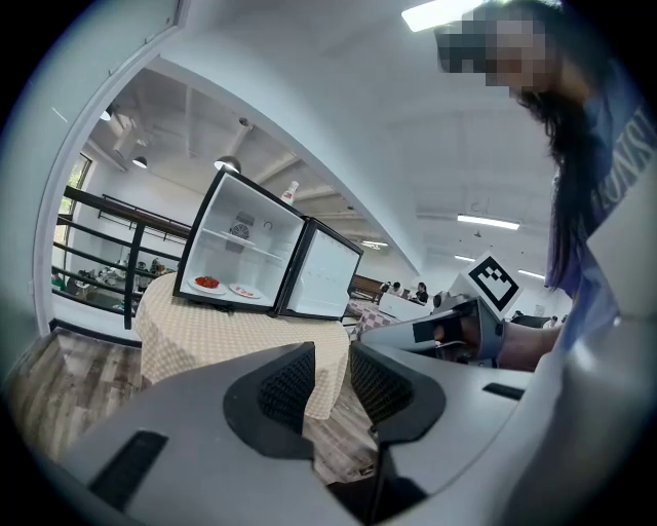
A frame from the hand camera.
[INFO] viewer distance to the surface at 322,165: 163 centimeters
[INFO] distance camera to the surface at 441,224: 382 centimeters
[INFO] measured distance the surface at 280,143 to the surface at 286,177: 301 centimeters
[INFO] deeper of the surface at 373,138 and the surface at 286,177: the surface at 286,177
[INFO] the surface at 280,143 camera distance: 139 centimeters
